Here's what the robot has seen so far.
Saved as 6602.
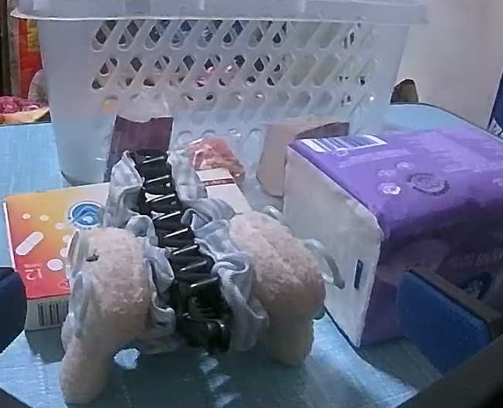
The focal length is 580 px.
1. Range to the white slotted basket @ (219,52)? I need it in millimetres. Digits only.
351
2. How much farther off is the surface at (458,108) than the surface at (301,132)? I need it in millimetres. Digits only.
793
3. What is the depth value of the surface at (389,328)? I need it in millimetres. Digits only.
247
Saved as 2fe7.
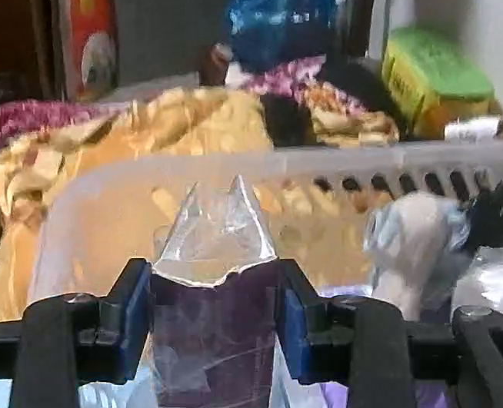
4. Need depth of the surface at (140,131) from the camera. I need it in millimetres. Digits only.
1127
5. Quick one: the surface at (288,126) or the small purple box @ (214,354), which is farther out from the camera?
surface at (288,126)
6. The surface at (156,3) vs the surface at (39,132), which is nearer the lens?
surface at (39,132)
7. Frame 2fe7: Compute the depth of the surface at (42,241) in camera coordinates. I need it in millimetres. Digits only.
225
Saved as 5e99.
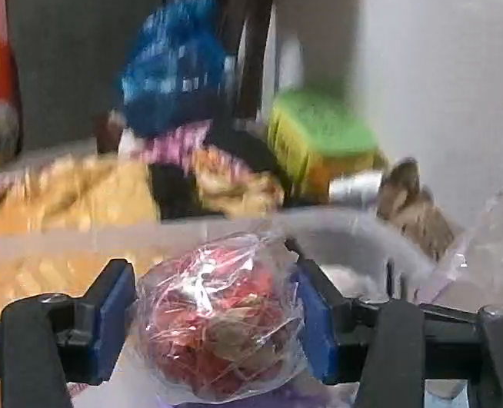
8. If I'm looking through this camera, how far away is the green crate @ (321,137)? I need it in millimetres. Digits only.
1176
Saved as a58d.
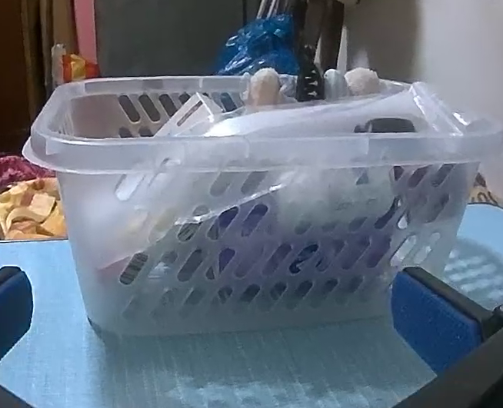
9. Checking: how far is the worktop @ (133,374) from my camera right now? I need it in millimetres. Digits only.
310
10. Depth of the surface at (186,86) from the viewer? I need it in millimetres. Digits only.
439
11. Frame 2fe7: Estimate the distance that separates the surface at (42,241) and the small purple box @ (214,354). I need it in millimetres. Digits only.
107
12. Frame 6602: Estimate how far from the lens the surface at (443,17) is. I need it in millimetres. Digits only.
1122
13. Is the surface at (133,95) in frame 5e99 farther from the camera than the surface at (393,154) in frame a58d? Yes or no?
Yes.
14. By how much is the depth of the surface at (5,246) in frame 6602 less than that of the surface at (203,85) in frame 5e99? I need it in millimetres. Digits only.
1201
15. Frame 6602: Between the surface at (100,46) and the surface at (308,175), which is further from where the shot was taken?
surface at (100,46)
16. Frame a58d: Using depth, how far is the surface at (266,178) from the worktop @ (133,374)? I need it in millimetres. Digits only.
132
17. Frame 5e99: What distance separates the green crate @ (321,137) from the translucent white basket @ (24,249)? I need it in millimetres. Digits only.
931
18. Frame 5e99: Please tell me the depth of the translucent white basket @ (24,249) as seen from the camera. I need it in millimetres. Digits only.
299
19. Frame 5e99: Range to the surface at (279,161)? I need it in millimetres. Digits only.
1251
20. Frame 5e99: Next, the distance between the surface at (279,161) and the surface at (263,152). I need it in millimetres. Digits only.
40
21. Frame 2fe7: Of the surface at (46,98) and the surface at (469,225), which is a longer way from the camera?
surface at (46,98)
